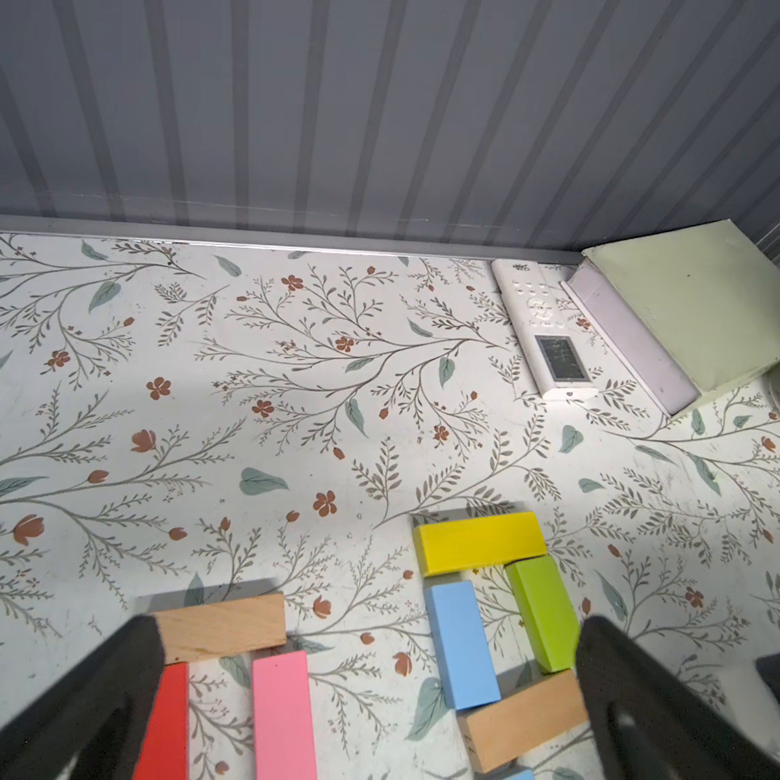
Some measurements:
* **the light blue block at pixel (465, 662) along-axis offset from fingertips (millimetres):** 96
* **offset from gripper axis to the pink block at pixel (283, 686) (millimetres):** 43 left, then 143 down
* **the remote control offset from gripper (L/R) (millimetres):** 164 right
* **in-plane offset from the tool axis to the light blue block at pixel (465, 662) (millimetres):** 57 right, then 157 down
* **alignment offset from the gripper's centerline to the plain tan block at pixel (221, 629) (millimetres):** 77 left, then 125 down
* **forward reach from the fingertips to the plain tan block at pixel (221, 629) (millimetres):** 92
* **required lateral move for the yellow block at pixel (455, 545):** right
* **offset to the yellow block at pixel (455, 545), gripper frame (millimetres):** 59 right, then 128 down, then 151 forward
